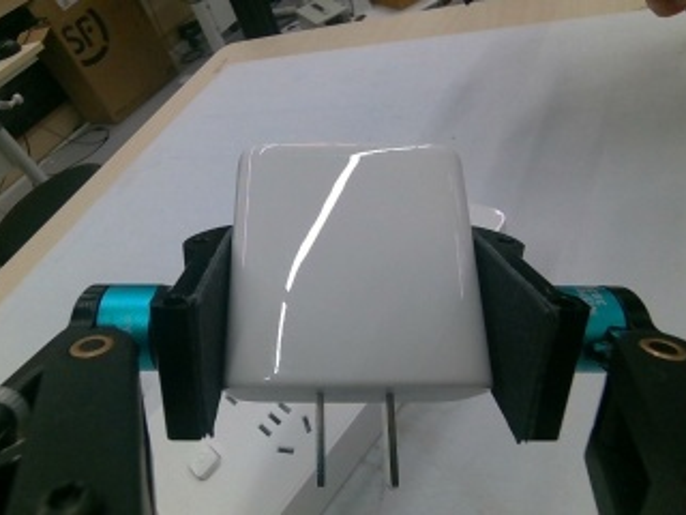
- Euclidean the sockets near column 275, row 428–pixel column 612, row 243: 19.8 centimeters
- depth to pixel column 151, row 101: 241.0 centimeters
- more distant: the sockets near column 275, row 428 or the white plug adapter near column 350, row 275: the sockets
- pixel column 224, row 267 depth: 9.0 centimeters
